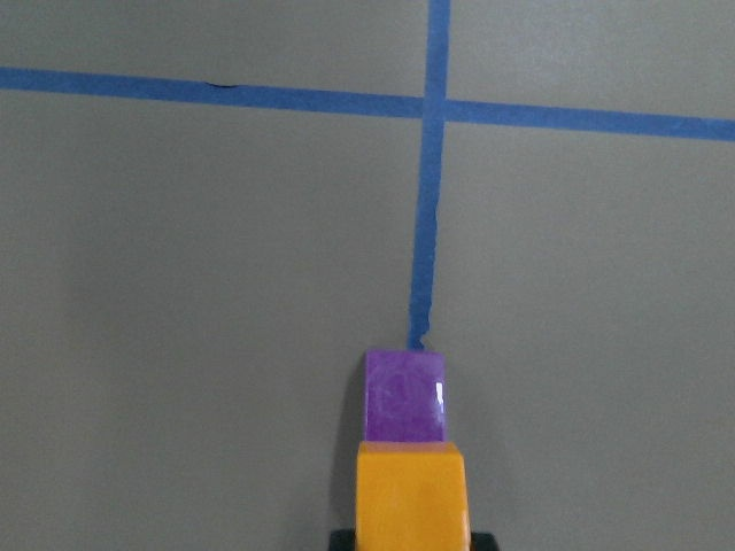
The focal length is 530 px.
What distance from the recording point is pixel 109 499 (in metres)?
0.23

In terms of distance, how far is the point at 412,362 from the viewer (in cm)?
21.3

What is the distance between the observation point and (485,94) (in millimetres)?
240

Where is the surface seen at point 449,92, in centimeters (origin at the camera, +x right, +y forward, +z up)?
(3.6, 24.0, 8.2)

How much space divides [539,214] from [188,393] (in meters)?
0.17

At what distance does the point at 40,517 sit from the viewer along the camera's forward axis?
227 millimetres

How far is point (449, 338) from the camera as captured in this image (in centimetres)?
23.4

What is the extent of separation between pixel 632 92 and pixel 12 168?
281 millimetres

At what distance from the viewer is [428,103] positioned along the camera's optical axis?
9.44 inches

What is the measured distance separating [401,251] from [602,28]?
0.14m

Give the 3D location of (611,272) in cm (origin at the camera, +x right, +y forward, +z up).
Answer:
(10.8, 23.6, 0.1)

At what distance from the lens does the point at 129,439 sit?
0.23 meters

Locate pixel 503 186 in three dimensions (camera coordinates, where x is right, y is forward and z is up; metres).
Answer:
(0.060, 0.238, 0.039)

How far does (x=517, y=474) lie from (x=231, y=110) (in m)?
0.20

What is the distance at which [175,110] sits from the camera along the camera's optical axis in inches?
9.39

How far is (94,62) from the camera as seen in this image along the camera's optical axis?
240 millimetres

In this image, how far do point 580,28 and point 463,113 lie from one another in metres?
0.07

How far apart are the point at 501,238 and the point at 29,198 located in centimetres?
21.1
